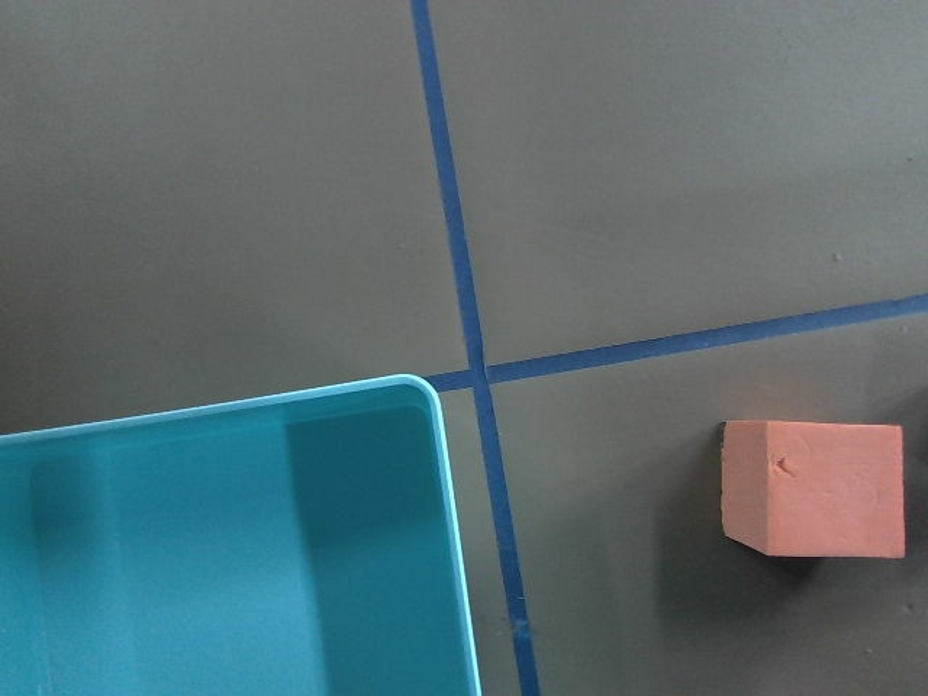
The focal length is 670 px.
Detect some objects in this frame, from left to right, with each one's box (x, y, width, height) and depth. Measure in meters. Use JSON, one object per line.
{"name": "teal plastic bin", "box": [0, 376, 480, 320], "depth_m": 0.362}
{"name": "pink foam block", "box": [722, 420, 183, 138], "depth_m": 0.307}

